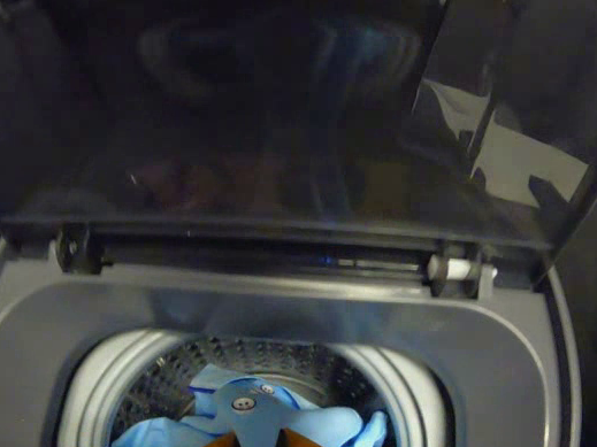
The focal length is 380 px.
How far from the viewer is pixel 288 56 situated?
137 millimetres

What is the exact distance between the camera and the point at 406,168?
0.181 m

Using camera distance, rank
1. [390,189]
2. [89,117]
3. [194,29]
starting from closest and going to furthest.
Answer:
[194,29], [89,117], [390,189]

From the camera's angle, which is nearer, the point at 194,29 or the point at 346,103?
the point at 194,29

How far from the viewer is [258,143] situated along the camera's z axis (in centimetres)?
17.1

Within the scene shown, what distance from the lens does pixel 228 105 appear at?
0.155 m

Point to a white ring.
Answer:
(82,416)

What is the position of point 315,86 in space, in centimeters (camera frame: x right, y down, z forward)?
(0.8, -6.6, 14.9)

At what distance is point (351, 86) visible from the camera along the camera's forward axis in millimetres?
148

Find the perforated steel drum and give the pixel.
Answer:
[311,363]

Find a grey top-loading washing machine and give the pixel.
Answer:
(24,392)

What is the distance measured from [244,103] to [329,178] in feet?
0.198

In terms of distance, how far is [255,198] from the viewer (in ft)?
0.645

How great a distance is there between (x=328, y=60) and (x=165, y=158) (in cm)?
9.3

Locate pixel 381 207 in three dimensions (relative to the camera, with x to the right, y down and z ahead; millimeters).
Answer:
(45, -11, 201)

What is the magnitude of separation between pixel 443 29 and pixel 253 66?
0.259ft

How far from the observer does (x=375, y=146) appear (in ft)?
0.565

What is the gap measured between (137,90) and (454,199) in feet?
0.552

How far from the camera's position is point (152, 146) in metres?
0.169

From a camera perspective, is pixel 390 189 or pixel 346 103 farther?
pixel 390 189
